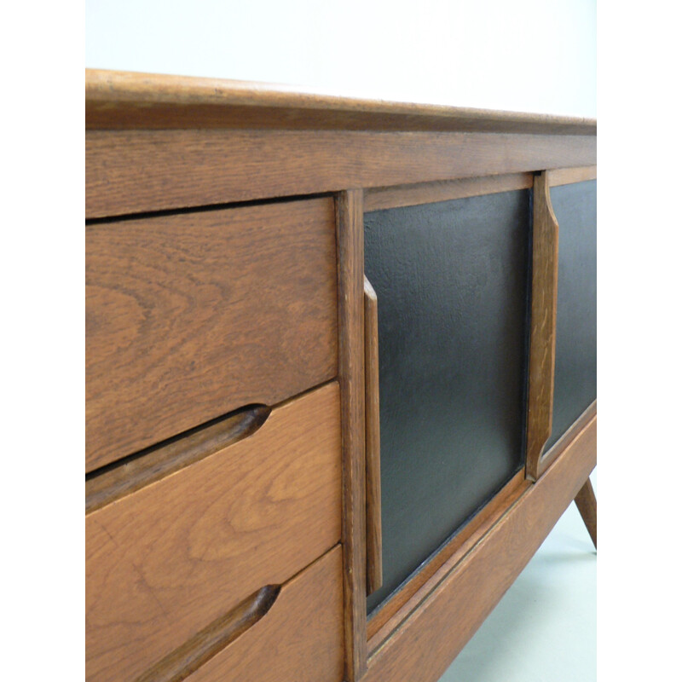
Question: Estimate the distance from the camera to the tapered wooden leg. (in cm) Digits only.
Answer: 202

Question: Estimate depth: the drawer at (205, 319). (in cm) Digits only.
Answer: 87

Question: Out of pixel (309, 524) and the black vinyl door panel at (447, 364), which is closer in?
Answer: pixel (309, 524)

